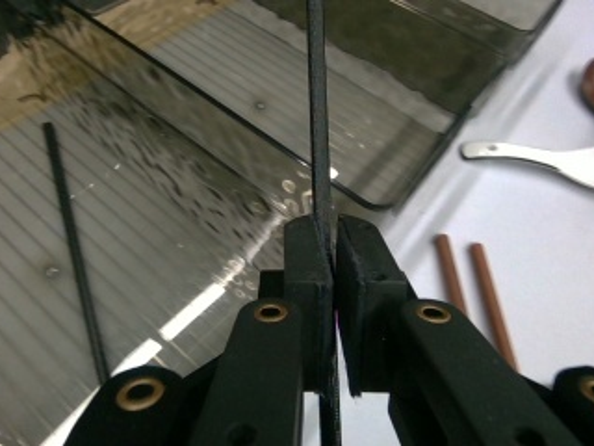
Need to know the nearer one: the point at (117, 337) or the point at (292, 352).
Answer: The point at (292, 352).
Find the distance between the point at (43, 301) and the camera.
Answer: About 20.8 cm.
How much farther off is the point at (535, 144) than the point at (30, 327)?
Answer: About 11.6 cm.
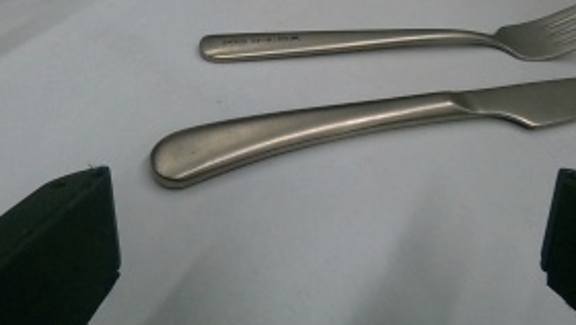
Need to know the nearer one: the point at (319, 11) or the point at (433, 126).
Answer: The point at (433, 126).
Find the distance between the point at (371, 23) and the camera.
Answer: About 19.6 cm.
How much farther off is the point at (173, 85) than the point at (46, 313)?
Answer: About 9.0 cm.
